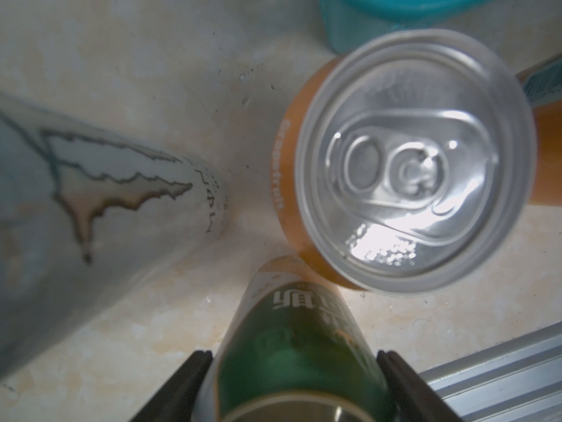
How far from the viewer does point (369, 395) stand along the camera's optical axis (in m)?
0.059

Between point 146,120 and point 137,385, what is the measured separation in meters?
0.184

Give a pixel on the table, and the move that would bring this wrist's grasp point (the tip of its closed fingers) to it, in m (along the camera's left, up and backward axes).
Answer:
(161,321), offset (0.092, -0.022, -0.081)

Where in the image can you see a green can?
[292, 340]

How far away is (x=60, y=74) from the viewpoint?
0.159 meters

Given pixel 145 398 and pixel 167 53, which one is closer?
pixel 167 53

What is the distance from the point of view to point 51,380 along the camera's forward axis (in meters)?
0.179

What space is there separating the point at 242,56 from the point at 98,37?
0.091 metres

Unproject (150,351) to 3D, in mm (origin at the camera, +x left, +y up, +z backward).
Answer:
(99, -99, -176)

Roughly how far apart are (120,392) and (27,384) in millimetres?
71

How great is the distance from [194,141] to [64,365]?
7.34 inches

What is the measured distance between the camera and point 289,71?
158mm

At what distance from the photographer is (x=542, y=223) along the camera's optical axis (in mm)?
167

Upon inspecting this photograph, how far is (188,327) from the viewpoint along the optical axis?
174mm

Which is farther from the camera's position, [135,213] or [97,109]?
[97,109]

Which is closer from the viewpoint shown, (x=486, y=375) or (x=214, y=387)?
(x=214, y=387)

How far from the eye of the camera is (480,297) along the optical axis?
0.567 ft

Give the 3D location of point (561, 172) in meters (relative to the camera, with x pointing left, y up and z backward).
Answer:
(-0.108, 0.014, -0.089)

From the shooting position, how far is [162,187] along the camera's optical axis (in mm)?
74
